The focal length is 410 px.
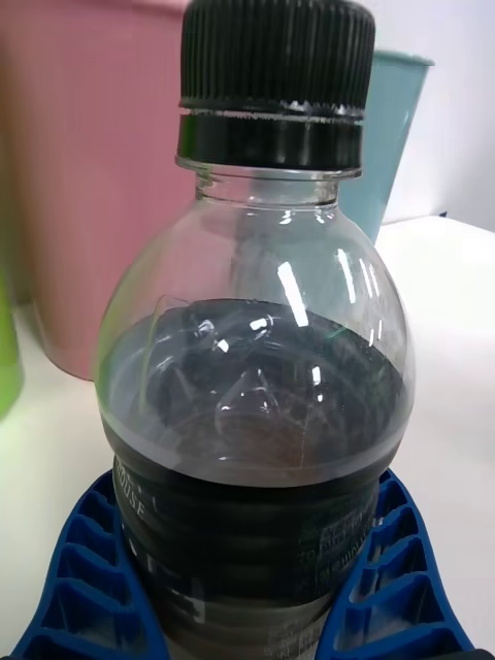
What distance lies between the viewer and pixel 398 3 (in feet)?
1.56

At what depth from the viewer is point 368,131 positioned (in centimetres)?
29.9

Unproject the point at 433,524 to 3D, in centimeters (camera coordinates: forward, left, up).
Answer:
(21.7, -10.1, -10.4)

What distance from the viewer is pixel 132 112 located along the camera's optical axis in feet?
0.64

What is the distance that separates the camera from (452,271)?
0.55 metres

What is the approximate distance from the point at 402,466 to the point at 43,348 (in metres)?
0.28

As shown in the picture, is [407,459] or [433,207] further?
[433,207]

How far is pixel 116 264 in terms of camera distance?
0.24 m

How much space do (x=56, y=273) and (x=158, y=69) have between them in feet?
0.43

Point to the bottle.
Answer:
(258, 391)

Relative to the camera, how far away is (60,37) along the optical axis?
0.18 m

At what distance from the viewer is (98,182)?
213 mm

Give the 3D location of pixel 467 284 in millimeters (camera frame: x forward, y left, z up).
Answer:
(518, -285, 62)

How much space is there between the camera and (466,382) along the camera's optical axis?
0.34 m

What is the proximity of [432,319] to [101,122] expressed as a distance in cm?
36.3

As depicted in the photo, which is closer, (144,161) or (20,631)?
(20,631)

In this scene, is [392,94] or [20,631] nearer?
[20,631]

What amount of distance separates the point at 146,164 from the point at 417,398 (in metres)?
0.25
